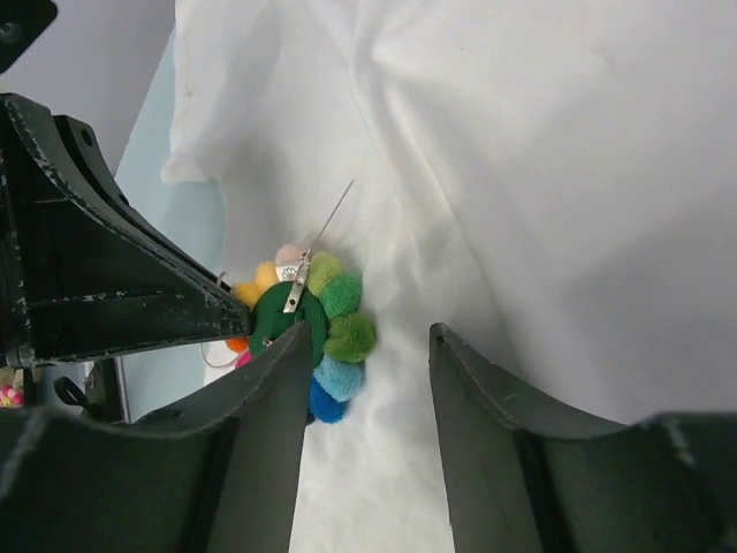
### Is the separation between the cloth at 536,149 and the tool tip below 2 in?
No.

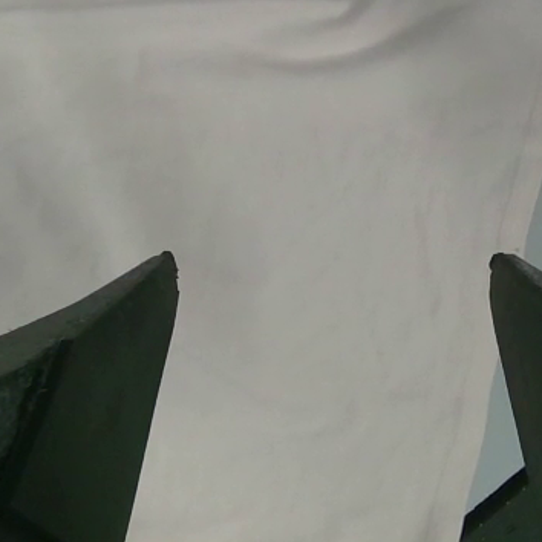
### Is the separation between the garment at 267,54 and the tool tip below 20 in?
Yes.

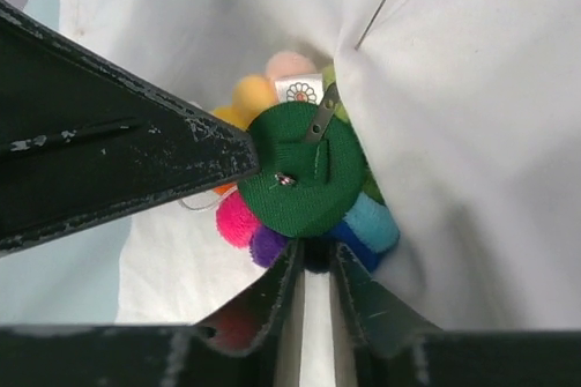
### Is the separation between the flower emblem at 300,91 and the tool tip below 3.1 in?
Yes.

